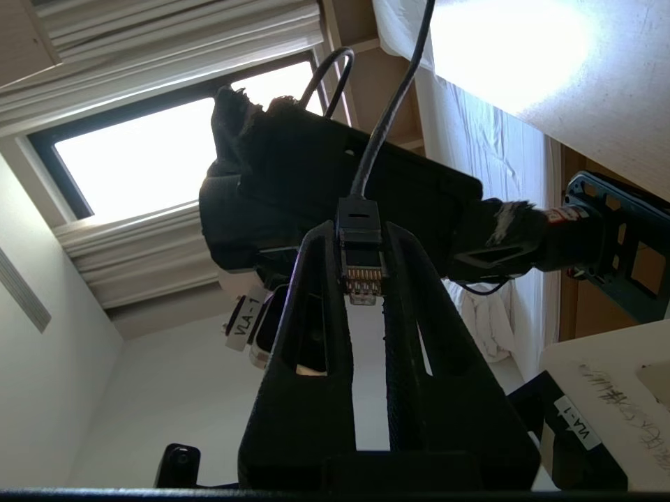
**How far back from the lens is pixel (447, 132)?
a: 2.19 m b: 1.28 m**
a: 2.19 m

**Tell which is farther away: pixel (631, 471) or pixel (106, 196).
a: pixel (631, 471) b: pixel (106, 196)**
b: pixel (106, 196)

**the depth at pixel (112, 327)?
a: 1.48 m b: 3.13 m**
b: 3.13 m

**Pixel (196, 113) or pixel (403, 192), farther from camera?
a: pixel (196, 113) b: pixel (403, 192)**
a: pixel (196, 113)

